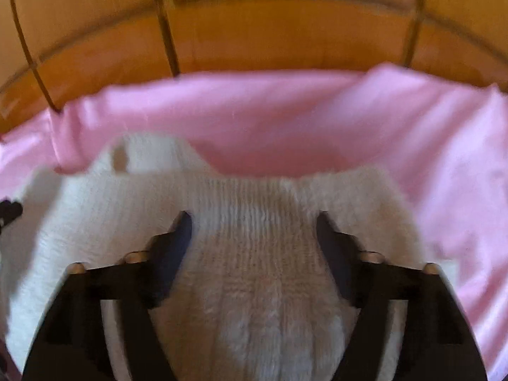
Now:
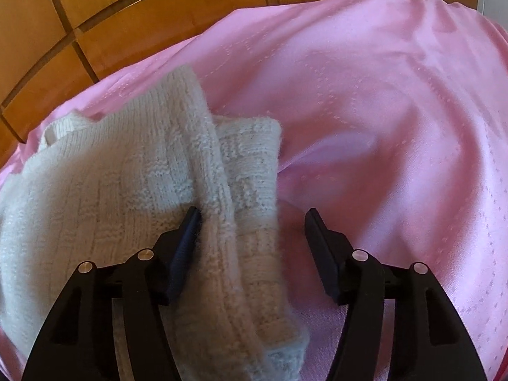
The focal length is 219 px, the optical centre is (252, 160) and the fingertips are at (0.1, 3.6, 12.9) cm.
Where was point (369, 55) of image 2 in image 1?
[483, 173]
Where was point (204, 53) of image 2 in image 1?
[358, 119]
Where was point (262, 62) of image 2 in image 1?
[430, 170]
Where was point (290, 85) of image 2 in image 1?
[447, 204]
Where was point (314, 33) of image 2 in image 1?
[460, 142]
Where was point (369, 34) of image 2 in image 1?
[483, 147]
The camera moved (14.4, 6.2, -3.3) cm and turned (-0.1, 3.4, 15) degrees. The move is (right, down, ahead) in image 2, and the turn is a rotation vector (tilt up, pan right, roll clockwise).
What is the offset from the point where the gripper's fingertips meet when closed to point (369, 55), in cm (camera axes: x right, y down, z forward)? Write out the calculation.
In image 1: (483, 173)
Lens distortion: too large to triangulate
Depth by eye ≈ 20.0 cm
Right of the camera ≈ 13.3 cm
Down from the camera ≈ -11.9 cm
Offset = (right, down, depth) − fingertips = (13.3, -11.9, 20.0) − (0.1, 3.6, 12.9) = (13.2, -15.5, 7.1) cm
Between the fingers? no
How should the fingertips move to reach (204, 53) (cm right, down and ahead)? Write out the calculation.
In image 1: (358, 119)
Lens distortion: too large to triangulate
Depth by eye ≈ 24.8 cm
Right of the camera ≈ -6.0 cm
Down from the camera ≈ -13.5 cm
Offset = (right, down, depth) − fingertips = (-6.0, -13.5, 24.8) − (0.1, 3.6, 12.9) = (-6.1, -17.1, 11.9) cm
Between the fingers? no
